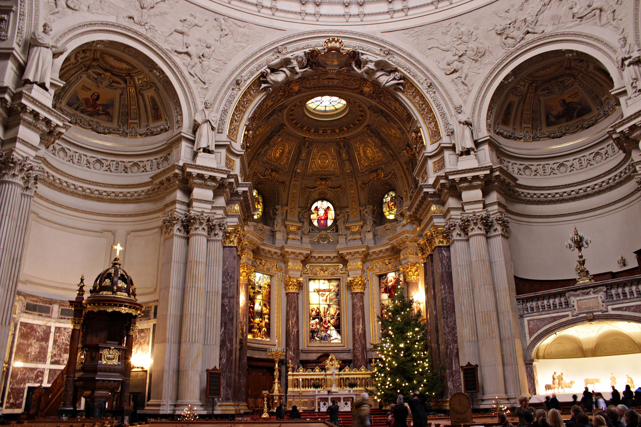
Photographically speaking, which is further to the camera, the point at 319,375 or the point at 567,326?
the point at 319,375

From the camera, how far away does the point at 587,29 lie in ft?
63.8

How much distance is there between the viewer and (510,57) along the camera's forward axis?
21.0 metres

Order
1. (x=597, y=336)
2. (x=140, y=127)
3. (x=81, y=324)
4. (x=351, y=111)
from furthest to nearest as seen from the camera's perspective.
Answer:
(x=351, y=111), (x=140, y=127), (x=597, y=336), (x=81, y=324)

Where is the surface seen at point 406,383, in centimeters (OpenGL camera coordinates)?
(318, -633, -1850)

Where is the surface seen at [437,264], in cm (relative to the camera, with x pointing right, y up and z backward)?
(473, -205, -2006)

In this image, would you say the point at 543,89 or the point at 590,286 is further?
the point at 543,89

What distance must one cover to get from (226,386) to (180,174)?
7960mm

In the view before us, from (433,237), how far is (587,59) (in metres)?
9.29

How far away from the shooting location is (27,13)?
16.0m

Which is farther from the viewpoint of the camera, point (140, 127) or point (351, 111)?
point (351, 111)

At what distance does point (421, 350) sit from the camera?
1967 cm

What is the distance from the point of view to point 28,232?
57.8 ft

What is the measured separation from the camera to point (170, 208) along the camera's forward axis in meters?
19.0

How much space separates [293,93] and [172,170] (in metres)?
8.17

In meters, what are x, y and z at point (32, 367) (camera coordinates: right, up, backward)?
(-9.72, -5.20, -16.80)

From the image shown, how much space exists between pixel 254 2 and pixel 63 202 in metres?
12.1

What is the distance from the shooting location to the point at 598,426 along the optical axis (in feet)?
18.7

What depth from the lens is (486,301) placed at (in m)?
18.2

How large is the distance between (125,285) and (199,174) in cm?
503

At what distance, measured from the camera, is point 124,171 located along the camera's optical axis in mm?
20688

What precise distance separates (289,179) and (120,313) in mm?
15587

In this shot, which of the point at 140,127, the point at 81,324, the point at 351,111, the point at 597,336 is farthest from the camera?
the point at 351,111
